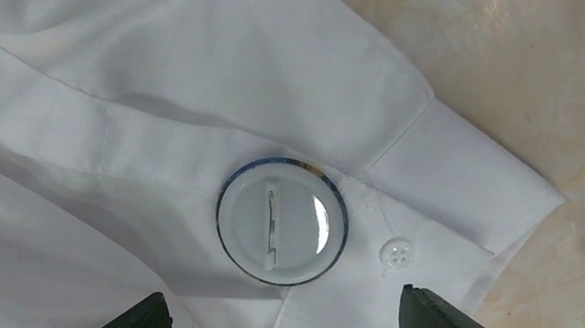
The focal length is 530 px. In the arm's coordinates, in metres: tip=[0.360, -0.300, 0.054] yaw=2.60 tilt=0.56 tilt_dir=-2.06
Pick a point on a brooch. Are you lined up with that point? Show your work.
Brooch: at (282, 219)
Going straight down, the gripper lands at: (293, 267)
Error right in the image ≈ -0.003 m
Error up in the image ≈ 0.017 m
Image right, in the arm's axes = (cos(yaw), sin(yaw)) = (cos(2.60), sin(2.60)) = (-0.857, 0.516)
Image up, in the arm's axes = (-sin(yaw), cos(yaw)) = (-0.516, -0.857)
Move = error right × image right + error up × image up = -0.003 × (-0.857, 0.516) + 0.017 × (-0.516, -0.857) = (-0.006, -0.016) m
New position = tip + move = (0.360, -0.300) + (-0.006, -0.016) = (0.354, -0.316) m
Distance to move = √((-0.006)² + (-0.016)²) = 0.017 m
Lined up (within 0.02 m)? 0.017 < 0.02, so yes
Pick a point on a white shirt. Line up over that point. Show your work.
White shirt: at (11, 124)
Going straight down, the gripper lands at: (293, 267)
Error right in the image ≈ -0.083 m
Error up in the image ≈ 0.047 m
Image right, in the arm's axes = (cos(yaw), sin(yaw)) = (cos(2.60), sin(2.60)) = (-0.857, 0.516)
Image up, in the arm's axes = (-sin(yaw), cos(yaw)) = (-0.516, -0.857)
Move = error right × image right + error up × image up = -0.083 × (-0.857, 0.516) + 0.047 × (-0.516, -0.857) = (0.047, -0.083) m
New position = tip + move = (0.360, -0.300) + (0.047, -0.083) = (0.407, -0.383) m
Distance to move = √(0.047² + (-0.083)²) = 0.095 m
Lined up before moving (within 0.02 m)? 0.095 ≥ 0.02, so no
